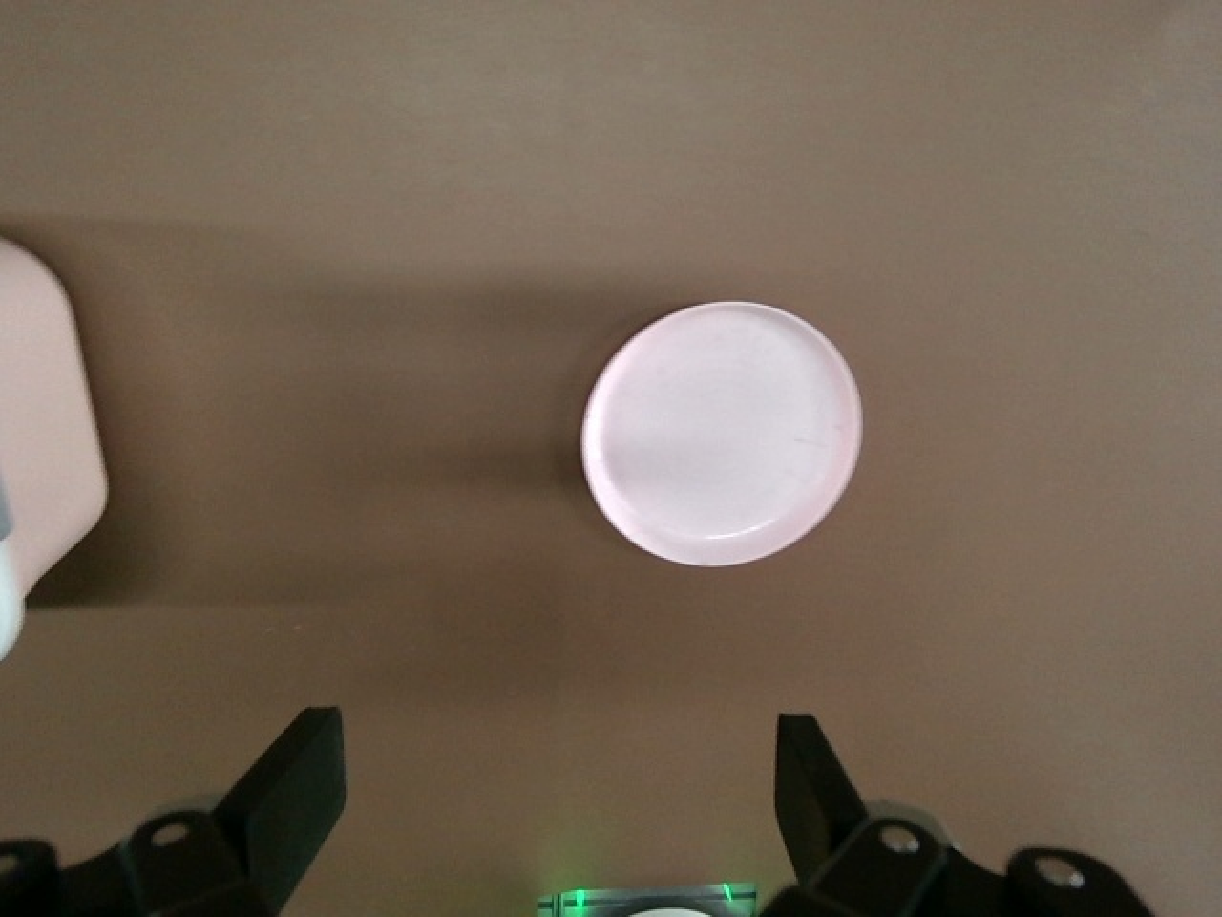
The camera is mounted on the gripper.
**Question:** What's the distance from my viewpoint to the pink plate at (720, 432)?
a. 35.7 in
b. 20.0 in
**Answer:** b

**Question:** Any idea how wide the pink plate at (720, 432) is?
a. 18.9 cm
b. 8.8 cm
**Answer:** a

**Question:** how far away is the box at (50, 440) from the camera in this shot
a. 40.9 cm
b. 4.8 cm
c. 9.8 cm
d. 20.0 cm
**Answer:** a

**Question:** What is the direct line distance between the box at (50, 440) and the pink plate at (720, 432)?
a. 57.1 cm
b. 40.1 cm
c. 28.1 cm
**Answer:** b

